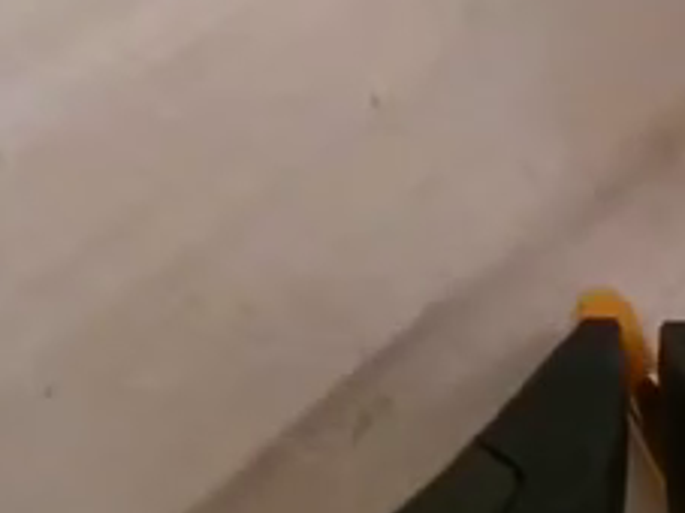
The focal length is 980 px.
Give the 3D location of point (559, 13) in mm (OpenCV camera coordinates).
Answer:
(28, -31, 121)

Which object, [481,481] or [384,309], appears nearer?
[481,481]

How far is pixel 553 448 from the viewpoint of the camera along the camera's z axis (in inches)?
2.88

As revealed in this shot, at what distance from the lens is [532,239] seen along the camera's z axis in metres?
0.115

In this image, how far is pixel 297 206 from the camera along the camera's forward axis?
0.372 ft

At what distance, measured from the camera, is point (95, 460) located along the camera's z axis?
0.353 feet

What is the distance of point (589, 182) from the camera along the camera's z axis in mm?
117

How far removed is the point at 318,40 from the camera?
117mm

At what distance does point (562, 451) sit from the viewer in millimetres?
72

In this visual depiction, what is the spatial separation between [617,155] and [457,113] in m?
0.021

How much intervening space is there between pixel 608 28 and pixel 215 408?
6.6 cm

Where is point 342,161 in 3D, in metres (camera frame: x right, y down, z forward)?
(0.000, -0.011, 0.115)

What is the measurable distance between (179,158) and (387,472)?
1.63 inches

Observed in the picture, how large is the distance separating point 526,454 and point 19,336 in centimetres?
5.9

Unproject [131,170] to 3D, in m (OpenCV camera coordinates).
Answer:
(-0.022, -0.009, 0.113)

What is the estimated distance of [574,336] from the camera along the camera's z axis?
0.098 m

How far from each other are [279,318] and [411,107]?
0.029 meters

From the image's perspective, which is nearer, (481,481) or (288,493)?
(481,481)

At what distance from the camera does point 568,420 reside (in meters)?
0.078

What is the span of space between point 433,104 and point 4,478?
60 millimetres
